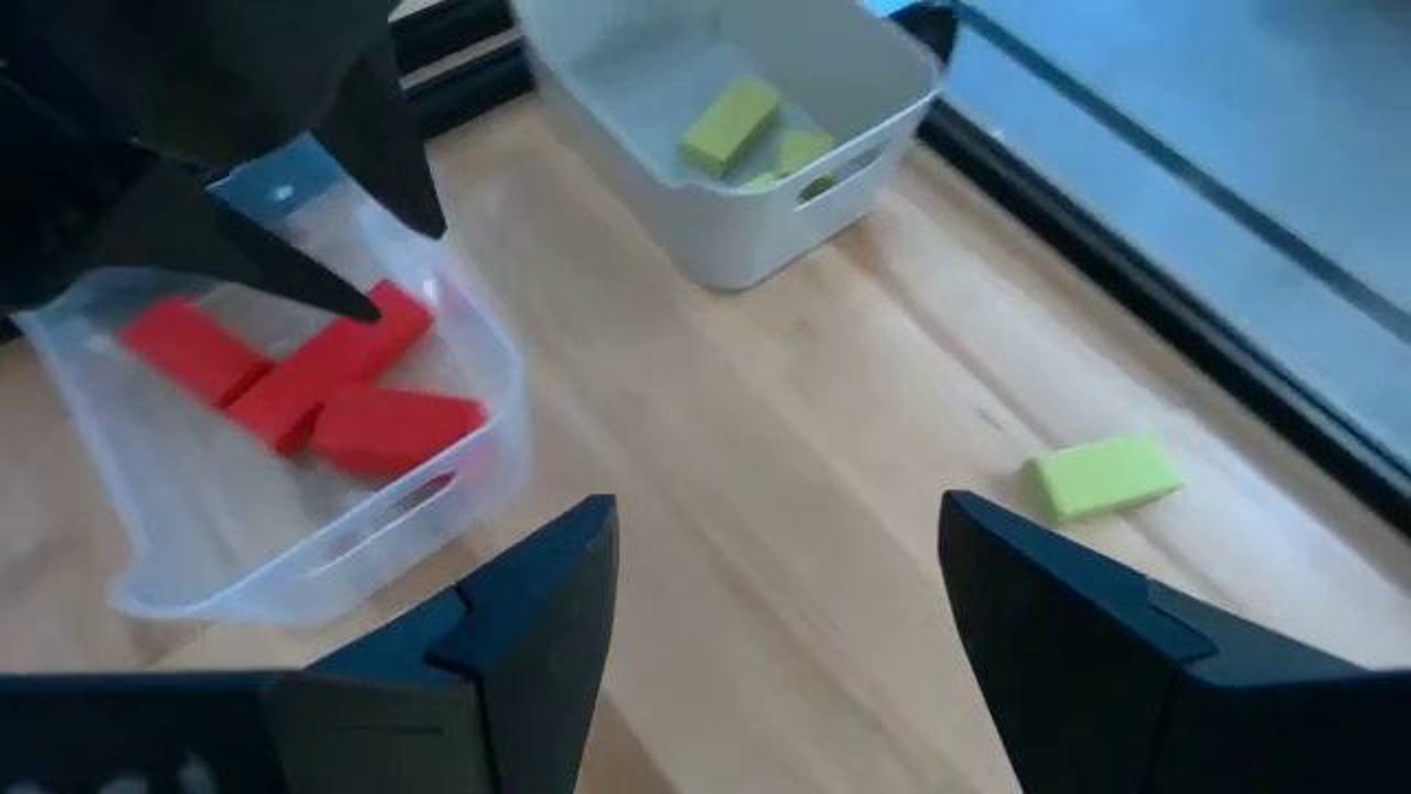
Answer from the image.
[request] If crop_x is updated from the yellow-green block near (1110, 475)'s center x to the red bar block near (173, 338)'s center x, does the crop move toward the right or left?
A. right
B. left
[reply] B. left
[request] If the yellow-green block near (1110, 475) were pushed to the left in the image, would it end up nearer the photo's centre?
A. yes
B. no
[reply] A. yes
